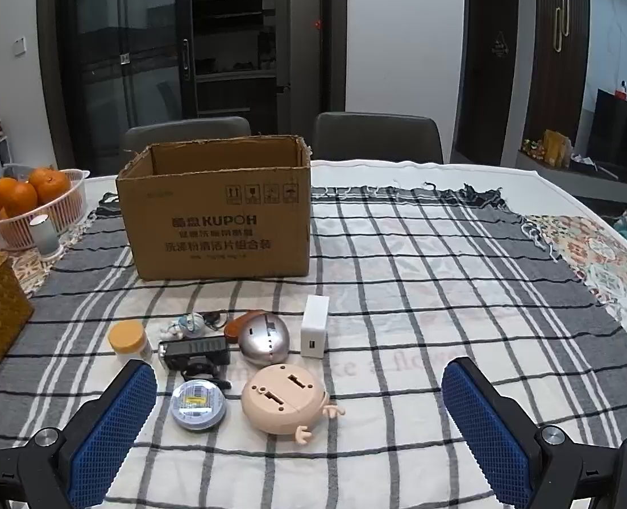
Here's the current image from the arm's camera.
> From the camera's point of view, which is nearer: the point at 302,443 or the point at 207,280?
The point at 302,443
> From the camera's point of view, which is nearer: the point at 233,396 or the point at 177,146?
The point at 233,396
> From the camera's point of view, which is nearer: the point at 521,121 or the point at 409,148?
The point at 409,148
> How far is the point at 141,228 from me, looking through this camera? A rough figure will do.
About 389 mm
